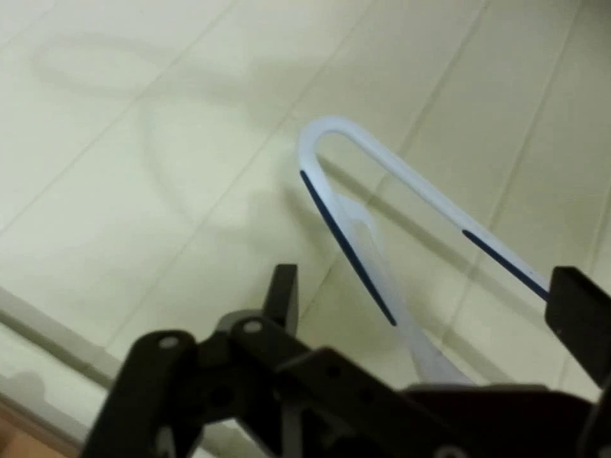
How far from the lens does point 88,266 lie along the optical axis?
0.267 metres

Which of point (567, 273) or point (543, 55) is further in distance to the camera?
point (543, 55)

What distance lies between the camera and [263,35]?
0.361 m

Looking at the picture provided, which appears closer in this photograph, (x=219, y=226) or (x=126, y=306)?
(x=126, y=306)

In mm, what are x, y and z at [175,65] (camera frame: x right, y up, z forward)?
(-90, 114, 333)

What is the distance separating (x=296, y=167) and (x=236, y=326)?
21.5cm

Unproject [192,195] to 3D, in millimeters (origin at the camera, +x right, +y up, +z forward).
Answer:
(-70, 21, 297)

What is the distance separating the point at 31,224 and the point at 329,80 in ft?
0.728

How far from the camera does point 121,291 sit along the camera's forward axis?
26.5 centimetres

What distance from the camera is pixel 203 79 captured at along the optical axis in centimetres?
33.3

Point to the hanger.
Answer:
[406,173]

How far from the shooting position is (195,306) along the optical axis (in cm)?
27.0

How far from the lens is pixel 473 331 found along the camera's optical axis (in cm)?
30.1

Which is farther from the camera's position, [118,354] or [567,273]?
[118,354]

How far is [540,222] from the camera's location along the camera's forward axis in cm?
34.8

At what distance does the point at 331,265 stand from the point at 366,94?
0.146 meters

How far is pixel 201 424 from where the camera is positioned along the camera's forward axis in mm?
115

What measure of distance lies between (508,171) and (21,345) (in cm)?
33.9
